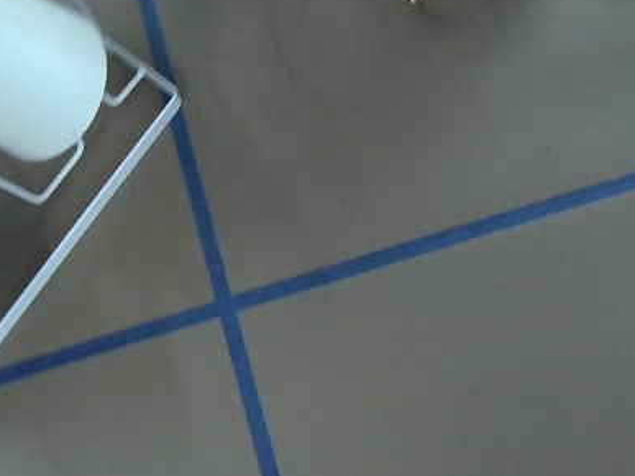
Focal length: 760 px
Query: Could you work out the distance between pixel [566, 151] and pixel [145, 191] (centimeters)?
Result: 24.8
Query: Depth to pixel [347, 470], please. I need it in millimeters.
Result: 413
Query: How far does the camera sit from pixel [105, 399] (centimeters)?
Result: 42.5
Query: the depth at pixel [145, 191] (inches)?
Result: 17.8
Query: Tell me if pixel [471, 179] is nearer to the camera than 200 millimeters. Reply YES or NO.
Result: NO
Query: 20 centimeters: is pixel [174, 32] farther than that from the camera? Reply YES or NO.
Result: YES
